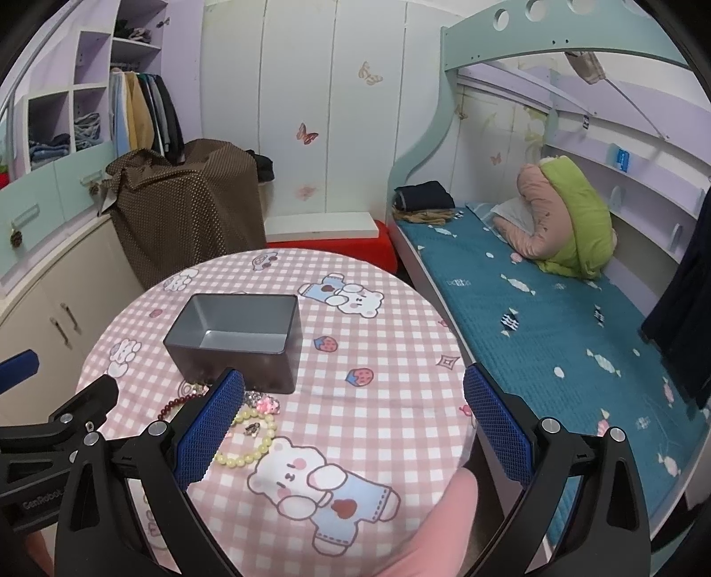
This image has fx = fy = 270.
Say the depth of the point at column 292, row 226. (in inches) Tell me briefly.
Roughly 58.4 inches.
So which is further, the point at column 348, row 203 or the point at column 509, row 390? Answer in a sentence.
I'd go with the point at column 348, row 203.
Depth reading at the point at column 529, row 239? (in inches) Tell me briefly.
About 45.1 inches.
Based on this photo, what's the distance between the point at column 292, row 226 and the point at column 529, row 239? (in inches) Tell me briefly.
approx 50.1 inches
I'd like to know the distance between the point at column 301, row 488 and the point at column 176, row 270. (in inches) Answer in a sentence.
They're about 39.5 inches apart.
Which is closest to the camera between the point at column 301, row 488 and the point at column 493, row 130? Answer in a sentence.
Pretty sure it's the point at column 301, row 488.
Please tell me the depth of the point at column 176, row 270 as seen from the camera. (in inches) Answer in a sentence.
The point at column 176, row 270 sits about 36.3 inches away.
What is the true 3D distance from the point at column 509, row 390 to the point at column 348, row 203? (in inches) Tell me briefly.
55.2 inches or so.
